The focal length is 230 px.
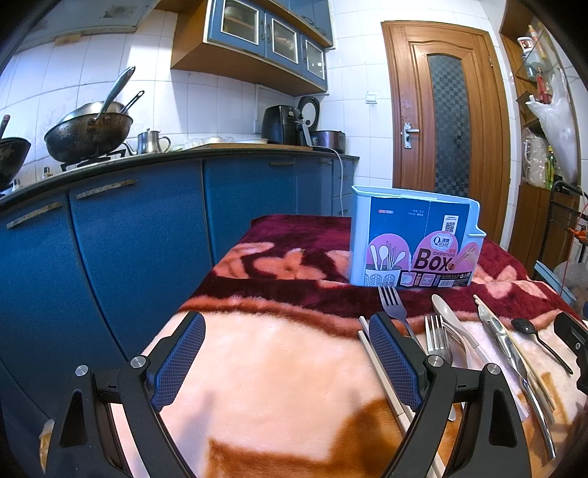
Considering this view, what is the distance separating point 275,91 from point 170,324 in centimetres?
170.3

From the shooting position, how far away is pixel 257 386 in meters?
0.139

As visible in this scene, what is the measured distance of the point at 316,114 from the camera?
57.93 inches

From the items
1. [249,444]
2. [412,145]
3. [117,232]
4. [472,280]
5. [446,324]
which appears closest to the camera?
[249,444]

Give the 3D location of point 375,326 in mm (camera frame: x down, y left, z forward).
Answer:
(37, -43, 103)

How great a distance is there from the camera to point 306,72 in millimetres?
1133

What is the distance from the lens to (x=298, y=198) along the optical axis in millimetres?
1013

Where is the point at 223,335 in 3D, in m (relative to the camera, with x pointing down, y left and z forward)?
(0.075, 0.058, 0.188)

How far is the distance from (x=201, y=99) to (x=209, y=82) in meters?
0.129

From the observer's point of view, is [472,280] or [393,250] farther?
[472,280]

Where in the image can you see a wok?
(88, 132)

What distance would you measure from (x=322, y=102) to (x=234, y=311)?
5.778 feet

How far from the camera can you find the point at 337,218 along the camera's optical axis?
0.551 meters

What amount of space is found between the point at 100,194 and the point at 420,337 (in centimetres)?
59.9

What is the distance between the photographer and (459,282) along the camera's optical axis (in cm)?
24.0

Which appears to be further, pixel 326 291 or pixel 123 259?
pixel 123 259

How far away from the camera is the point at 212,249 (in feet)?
2.222

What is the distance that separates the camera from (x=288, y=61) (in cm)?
97.6
